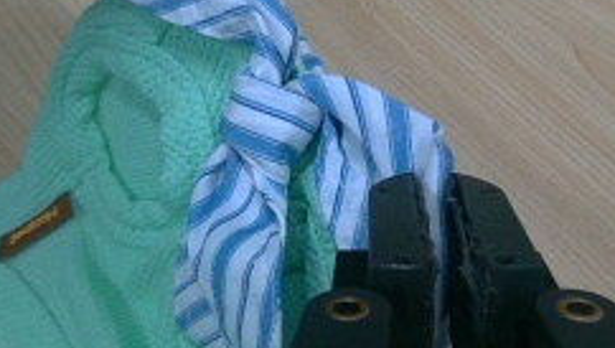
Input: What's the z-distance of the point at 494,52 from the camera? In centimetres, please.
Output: 22.1 cm
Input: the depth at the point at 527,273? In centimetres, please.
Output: 6.9 cm
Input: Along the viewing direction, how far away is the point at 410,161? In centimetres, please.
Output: 9.2 cm
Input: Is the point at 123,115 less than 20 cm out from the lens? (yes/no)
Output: yes
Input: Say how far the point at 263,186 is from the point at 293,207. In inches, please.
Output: 0.3 in
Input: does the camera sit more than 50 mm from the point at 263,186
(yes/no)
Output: yes
